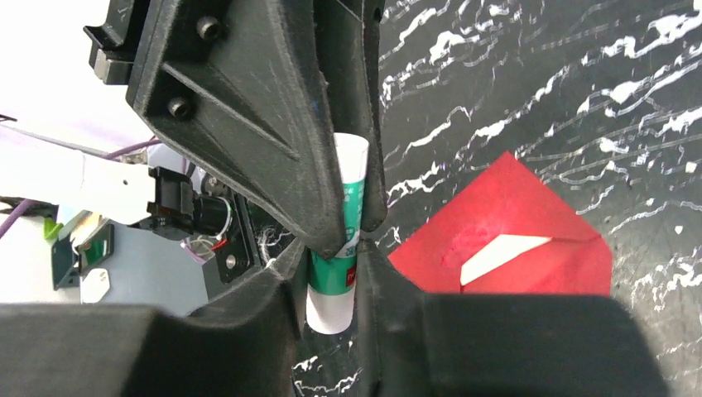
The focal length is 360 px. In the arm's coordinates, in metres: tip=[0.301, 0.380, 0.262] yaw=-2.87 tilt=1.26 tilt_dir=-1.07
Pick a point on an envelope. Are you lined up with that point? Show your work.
Envelope: pixel (505, 243)
Going straight down, the gripper lands at: (481, 284)
Gap right in the picture: about 0.026 m
Gap up in the picture: about 0.035 m
Picture right, in the arm's axes = (cos(yaw), sin(yaw)) = (cos(-2.87), sin(-2.87)) = (-0.963, -0.268)
Picture up, in the arm's axes = (-sin(yaw), cos(yaw)) = (0.268, -0.963)
Move = gap right * picture right + gap up * picture up = 0.026 * (-0.963, -0.268) + 0.035 * (0.268, -0.963) = (-0.016, -0.041) m
New position = tip + move = (0.301, 0.380) + (-0.016, -0.041) = (0.285, 0.339) m
Distance to move = sqrt((-0.016)^2 + (-0.041)^2) = 0.044 m
Lined up (within 0.02 m)? 0.044 >= 0.02, so no
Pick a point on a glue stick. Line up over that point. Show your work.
Glue stick: pixel (332, 275)
Going straight down, the gripper lands at: (481, 284)
Gap right in the picture: about 0.007 m (as if seen from straight overhead; perspective puts the point's pixel left of the landing spot)
Gap up in the picture: about -0.013 m (as if seen from straight overhead; perspective puts the point's pixel above the landing spot)
Picture right, in the arm's axes = (cos(yaw), sin(yaw)) = (cos(-2.87), sin(-2.87)) = (-0.963, -0.268)
Picture up, in the arm's axes = (-sin(yaw), cos(yaw)) = (0.268, -0.963)
Move = gap right * picture right + gap up * picture up = 0.007 * (-0.963, -0.268) + (-0.013) * (0.268, -0.963) = (-0.010, 0.011) m
New position = tip + move = (0.301, 0.380) + (-0.010, 0.011) = (0.291, 0.391) m
Distance to move = sqrt((-0.010)^2 + 0.011^2) = 0.015 m
Already lined up (within 0.02 m)? 0.015 < 0.02, so yes
